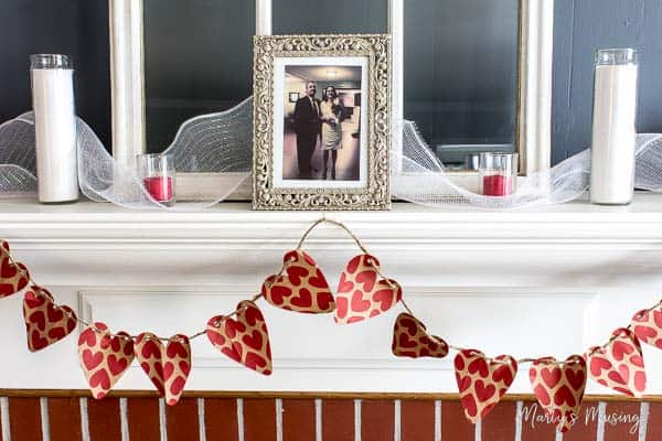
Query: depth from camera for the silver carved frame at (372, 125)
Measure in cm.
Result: 147.5 cm
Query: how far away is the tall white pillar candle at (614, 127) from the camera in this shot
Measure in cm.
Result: 145.5 cm
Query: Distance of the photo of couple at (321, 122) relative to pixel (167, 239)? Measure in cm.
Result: 25.6 cm
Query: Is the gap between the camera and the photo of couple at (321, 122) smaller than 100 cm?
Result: nope
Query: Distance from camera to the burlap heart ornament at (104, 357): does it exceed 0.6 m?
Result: yep
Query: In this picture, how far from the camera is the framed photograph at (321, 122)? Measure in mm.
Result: 1488 mm
